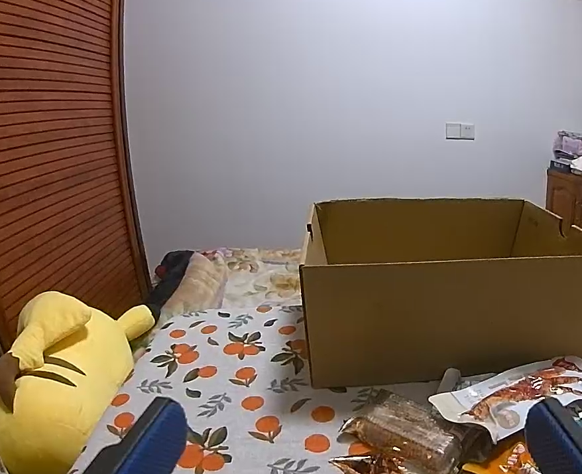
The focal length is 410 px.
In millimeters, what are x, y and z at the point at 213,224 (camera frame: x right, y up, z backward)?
(-445, 75, -2323)

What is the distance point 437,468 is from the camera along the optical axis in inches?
9.39

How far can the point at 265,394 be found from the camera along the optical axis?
1.173 ft

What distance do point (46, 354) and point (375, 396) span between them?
51.8cm

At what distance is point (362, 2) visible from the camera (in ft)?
6.326

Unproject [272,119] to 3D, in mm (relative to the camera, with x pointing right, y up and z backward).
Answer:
(-114, 634, -2142)

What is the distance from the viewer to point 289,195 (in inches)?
88.78

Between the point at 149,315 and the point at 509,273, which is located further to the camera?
the point at 149,315

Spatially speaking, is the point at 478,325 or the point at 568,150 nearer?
the point at 478,325

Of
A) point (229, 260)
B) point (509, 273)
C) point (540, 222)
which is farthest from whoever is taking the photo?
point (229, 260)

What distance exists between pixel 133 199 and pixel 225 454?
46.44 inches

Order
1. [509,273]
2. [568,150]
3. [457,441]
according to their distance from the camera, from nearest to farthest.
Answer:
[457,441] → [509,273] → [568,150]

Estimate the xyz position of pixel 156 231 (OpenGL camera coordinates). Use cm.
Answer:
(-80.5, 4.7, -235.2)

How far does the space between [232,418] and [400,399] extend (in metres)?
0.145

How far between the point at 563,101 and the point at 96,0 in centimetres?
240.3

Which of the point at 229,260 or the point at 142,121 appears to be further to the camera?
the point at 142,121

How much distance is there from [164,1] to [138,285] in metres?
1.656

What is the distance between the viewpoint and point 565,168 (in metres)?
1.870

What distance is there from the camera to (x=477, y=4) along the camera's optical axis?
1.866 meters

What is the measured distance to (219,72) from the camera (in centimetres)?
208.4

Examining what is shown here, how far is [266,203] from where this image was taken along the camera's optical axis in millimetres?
2273

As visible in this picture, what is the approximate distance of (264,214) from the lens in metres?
2.288

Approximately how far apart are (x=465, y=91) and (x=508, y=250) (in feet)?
5.975
